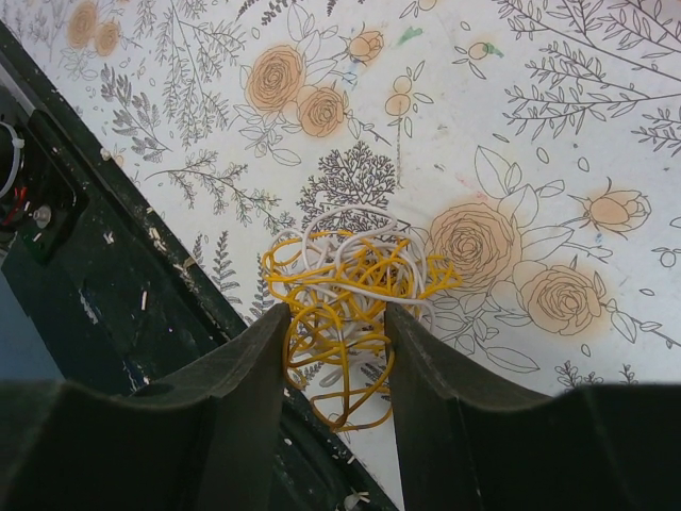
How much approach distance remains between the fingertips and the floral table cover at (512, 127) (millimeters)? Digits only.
76
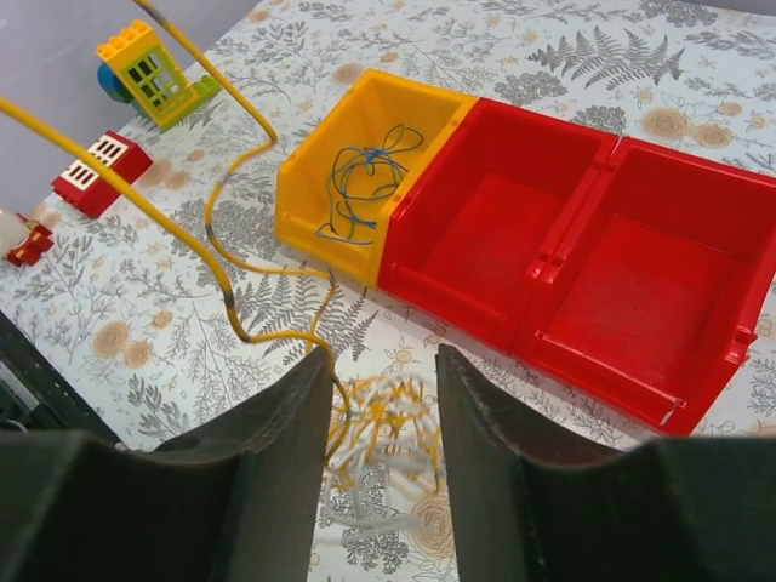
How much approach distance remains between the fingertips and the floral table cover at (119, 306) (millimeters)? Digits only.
223
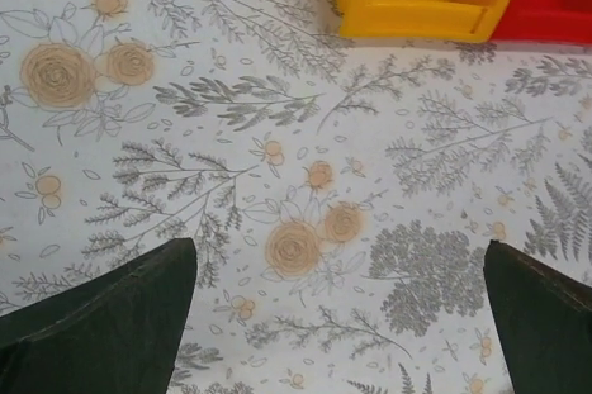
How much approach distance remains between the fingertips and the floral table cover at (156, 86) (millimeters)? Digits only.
172
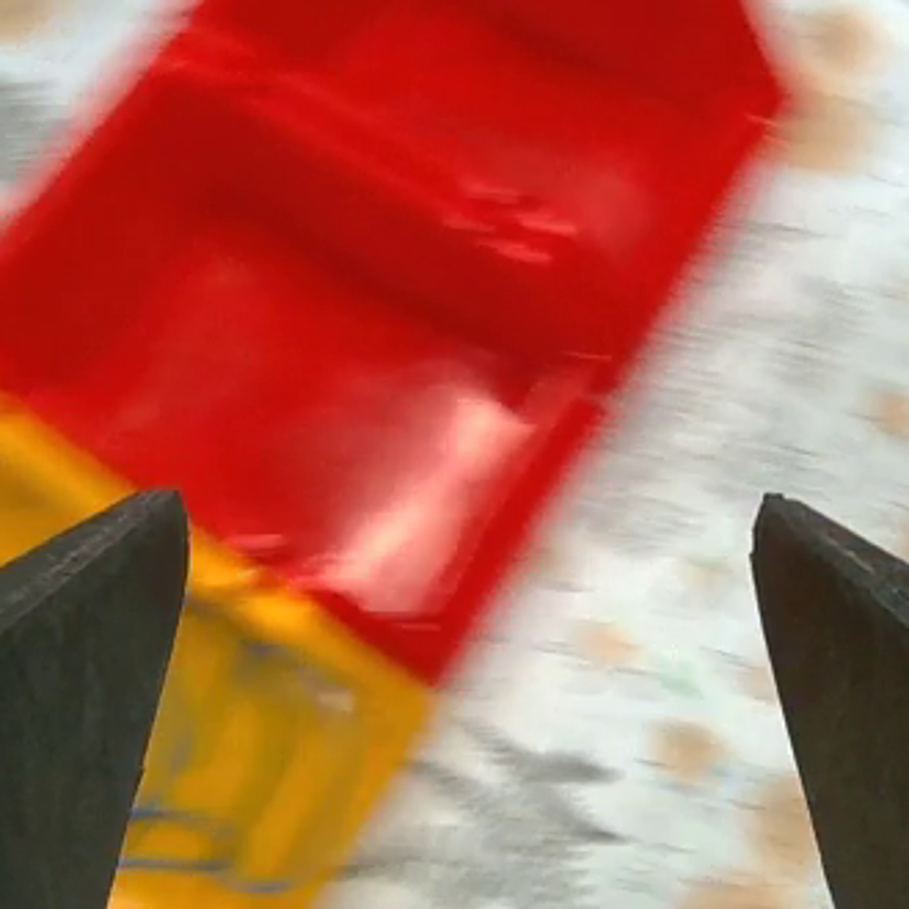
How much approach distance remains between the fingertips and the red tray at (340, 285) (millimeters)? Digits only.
194
